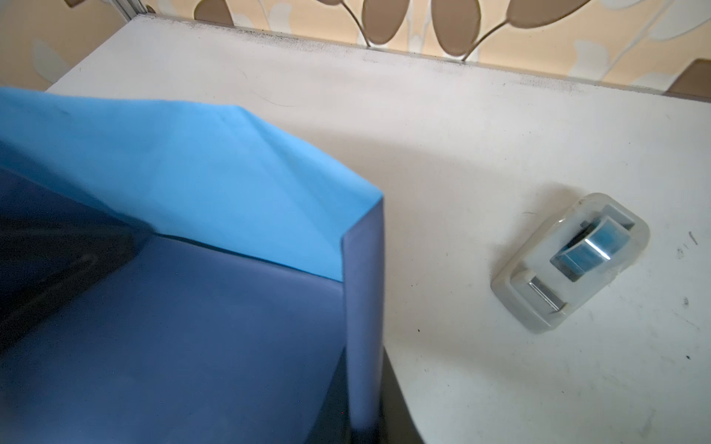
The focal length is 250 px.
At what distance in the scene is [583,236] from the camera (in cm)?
19.5

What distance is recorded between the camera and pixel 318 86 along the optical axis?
1.217 ft

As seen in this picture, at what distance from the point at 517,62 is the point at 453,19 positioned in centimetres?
11.6

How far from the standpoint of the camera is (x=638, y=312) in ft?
0.706

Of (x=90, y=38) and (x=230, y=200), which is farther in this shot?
(x=90, y=38)

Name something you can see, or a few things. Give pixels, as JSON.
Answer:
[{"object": "clear tape dispenser", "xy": [570, 262]}]

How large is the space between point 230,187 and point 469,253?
22.5 cm

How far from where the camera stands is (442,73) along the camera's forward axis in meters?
0.366

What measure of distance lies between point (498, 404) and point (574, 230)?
0.474 feet

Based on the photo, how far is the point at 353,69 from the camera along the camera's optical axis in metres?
0.382

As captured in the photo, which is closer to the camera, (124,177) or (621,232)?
(124,177)

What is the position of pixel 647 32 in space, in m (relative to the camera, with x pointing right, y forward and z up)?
(0.350, 0.307, 0.214)

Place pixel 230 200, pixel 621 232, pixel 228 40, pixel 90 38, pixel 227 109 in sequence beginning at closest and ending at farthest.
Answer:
pixel 227 109 < pixel 230 200 < pixel 621 232 < pixel 228 40 < pixel 90 38

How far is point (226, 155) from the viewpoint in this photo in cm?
7.1

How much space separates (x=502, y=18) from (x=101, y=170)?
1.484ft

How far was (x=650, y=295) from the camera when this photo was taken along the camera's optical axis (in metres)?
0.221

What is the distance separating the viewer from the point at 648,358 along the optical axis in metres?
0.201

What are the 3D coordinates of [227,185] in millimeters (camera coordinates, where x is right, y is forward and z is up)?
(-45, 81, 9)
